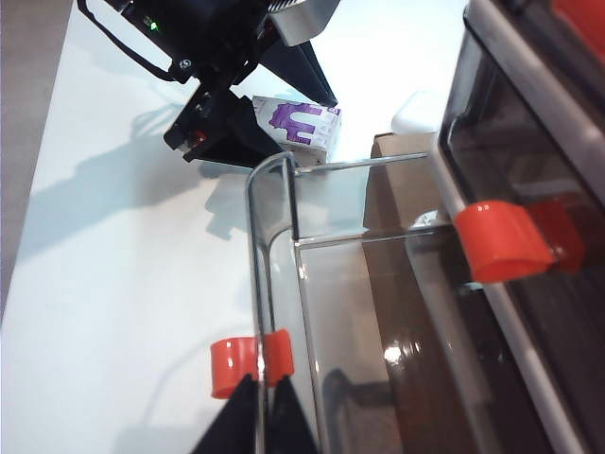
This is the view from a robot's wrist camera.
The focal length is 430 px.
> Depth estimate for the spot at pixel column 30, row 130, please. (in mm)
about 1564 mm
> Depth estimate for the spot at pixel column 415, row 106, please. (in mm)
about 361 mm
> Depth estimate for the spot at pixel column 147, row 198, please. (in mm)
about 330 mm
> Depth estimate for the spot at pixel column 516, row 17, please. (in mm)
about 106 mm
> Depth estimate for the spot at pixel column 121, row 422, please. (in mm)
about 232 mm
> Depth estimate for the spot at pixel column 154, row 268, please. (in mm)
about 292 mm
